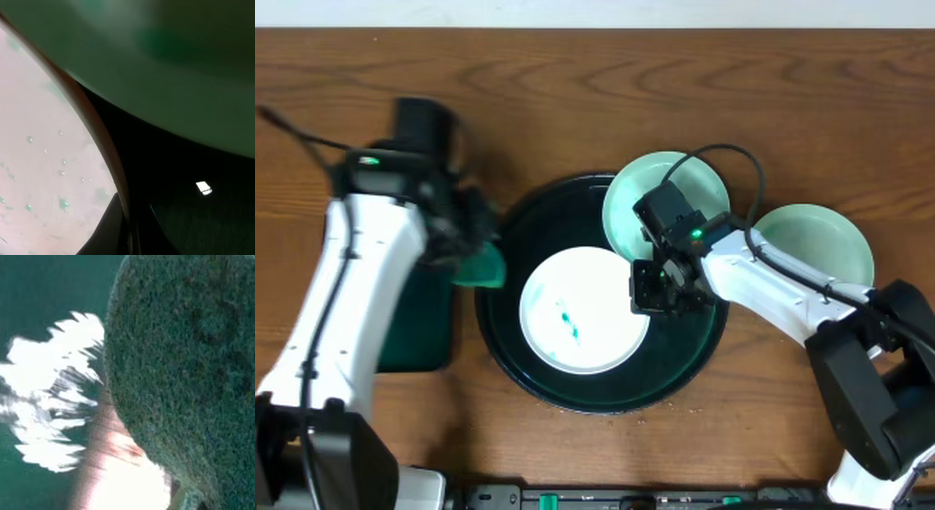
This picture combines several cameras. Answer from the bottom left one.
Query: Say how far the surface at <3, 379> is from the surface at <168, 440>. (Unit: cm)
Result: 16.9
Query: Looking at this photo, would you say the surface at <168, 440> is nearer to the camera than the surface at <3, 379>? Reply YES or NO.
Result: YES
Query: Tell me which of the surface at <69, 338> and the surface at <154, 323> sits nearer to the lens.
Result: surface at <154, 323>
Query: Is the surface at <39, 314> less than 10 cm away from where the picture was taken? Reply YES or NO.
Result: NO
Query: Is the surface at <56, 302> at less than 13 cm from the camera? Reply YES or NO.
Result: NO
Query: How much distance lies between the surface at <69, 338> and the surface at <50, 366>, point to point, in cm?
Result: 1.8
